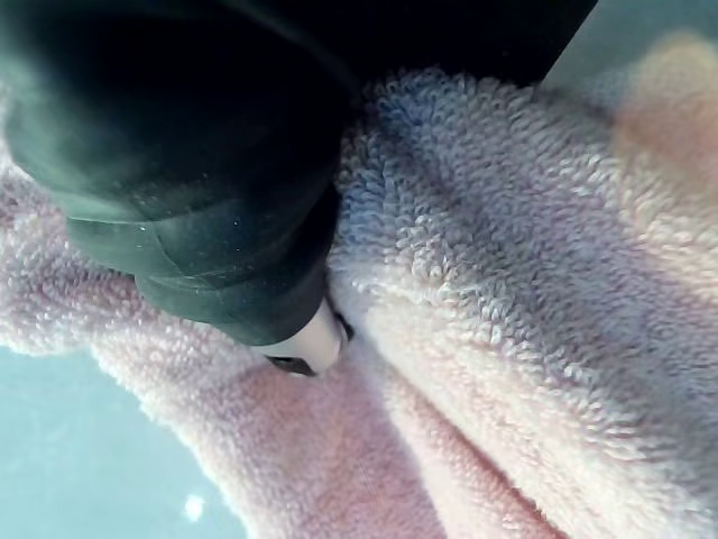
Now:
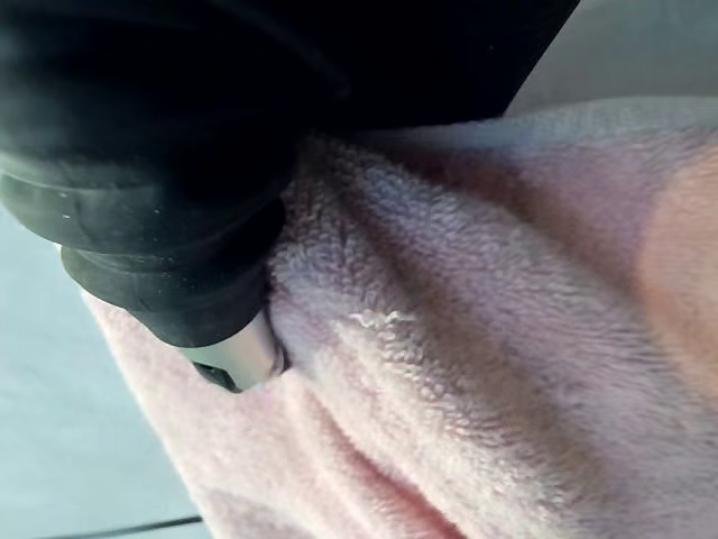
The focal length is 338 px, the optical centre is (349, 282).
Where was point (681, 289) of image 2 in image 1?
out of view
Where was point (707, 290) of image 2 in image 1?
out of view
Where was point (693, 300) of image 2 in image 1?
out of view
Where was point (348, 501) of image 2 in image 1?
out of view
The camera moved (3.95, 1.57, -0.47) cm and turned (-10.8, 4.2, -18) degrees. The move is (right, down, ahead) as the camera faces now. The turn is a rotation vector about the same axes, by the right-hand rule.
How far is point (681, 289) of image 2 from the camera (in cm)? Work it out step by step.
Match in image 1: out of view, so can't triangulate
Estimated depth ≈ 7.7 cm
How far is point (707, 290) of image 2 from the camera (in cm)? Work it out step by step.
Match in image 1: out of view, so can't triangulate
Estimated depth ≈ 7.6 cm
